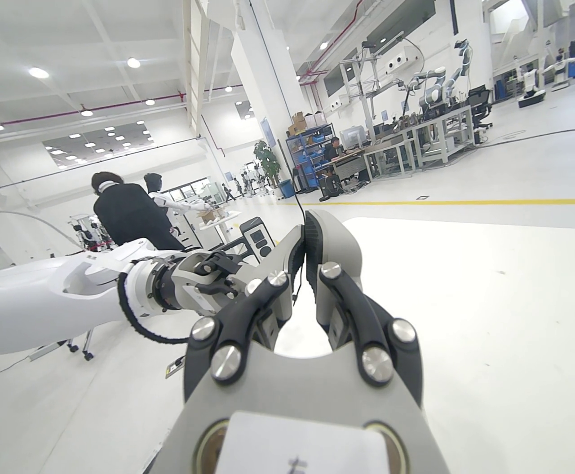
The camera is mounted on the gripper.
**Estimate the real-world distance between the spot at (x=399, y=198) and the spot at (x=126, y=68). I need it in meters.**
6.92 m

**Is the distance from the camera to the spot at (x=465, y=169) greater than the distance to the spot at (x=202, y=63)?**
No

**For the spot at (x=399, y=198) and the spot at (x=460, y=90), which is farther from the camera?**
The spot at (x=460, y=90)

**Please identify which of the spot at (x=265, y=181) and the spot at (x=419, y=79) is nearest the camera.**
The spot at (x=419, y=79)

